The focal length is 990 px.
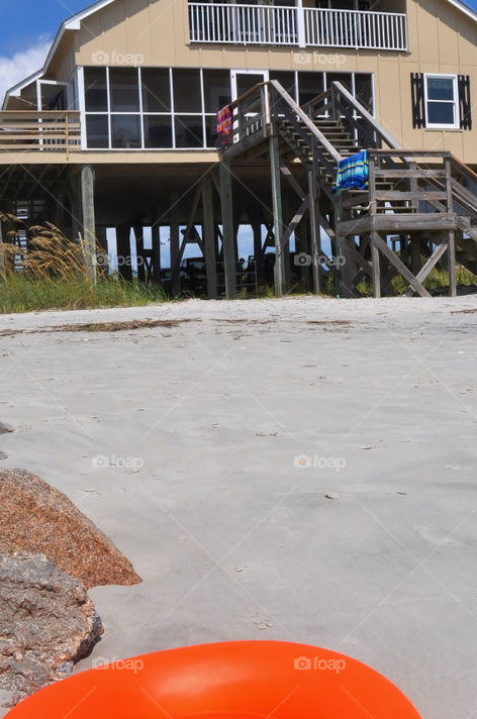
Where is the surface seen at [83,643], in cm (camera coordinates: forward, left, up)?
(287, 45, -83)

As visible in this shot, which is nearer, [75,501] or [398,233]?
[75,501]

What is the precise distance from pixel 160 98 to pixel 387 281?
7.22 meters

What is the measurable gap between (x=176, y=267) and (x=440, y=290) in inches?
416

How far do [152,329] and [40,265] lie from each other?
5409 mm

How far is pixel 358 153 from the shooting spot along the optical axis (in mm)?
16197

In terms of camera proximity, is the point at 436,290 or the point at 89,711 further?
the point at 436,290

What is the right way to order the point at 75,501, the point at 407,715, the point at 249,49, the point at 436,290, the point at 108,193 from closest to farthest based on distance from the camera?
the point at 407,715
the point at 75,501
the point at 436,290
the point at 249,49
the point at 108,193

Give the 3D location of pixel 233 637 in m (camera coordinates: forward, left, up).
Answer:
(3.01, 0.01, -0.85)

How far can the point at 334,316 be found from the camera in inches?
472

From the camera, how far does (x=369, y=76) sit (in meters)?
22.2

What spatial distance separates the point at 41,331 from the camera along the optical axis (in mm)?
11115

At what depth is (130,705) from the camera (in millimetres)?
2400

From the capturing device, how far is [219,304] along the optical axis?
1490cm

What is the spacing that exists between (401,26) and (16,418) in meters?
18.9

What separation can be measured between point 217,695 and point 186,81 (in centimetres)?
2050

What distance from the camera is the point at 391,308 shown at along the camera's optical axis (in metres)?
12.9

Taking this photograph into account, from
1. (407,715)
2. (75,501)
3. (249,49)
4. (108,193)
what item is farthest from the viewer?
(108,193)

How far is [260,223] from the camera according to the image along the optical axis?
88.8 ft

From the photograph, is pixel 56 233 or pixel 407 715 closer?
pixel 407 715

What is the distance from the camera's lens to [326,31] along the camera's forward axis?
21.9 metres

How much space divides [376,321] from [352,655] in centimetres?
855

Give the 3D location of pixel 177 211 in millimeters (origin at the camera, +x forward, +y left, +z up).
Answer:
(26519, 1618, 3914)
